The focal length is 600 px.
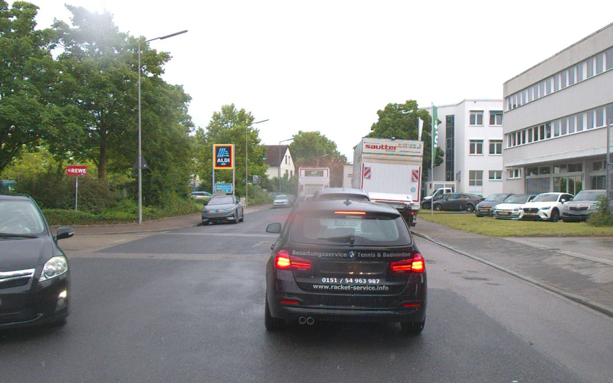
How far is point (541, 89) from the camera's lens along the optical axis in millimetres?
54329

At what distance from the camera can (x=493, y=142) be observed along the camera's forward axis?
77110 millimetres

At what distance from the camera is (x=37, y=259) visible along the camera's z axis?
6557 mm

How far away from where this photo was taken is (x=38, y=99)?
28.7 meters

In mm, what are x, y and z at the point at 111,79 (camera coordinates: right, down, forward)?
(-9334, -5121, 28976)

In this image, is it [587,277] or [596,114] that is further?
[596,114]

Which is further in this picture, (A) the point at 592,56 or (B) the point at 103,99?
(A) the point at 592,56

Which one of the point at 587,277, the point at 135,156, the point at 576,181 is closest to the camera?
the point at 587,277

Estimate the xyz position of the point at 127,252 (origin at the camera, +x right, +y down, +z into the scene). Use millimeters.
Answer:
(-4517, 1467, 15249)

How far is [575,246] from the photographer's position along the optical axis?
17.2m

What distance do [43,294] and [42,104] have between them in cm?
2597

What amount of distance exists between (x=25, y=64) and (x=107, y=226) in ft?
26.5

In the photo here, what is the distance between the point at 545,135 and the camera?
52846 millimetres

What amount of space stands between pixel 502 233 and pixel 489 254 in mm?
5435

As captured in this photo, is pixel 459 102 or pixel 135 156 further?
pixel 459 102

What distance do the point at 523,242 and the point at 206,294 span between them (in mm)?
12667

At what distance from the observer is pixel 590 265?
1323cm

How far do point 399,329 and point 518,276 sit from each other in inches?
281

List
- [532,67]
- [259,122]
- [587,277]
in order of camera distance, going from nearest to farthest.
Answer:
[587,277]
[532,67]
[259,122]

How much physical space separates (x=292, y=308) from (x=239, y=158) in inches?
2626

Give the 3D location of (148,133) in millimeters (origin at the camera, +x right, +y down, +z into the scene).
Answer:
(-8045, -2830, 30818)

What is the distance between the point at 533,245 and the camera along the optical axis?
1785cm

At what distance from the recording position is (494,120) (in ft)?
253
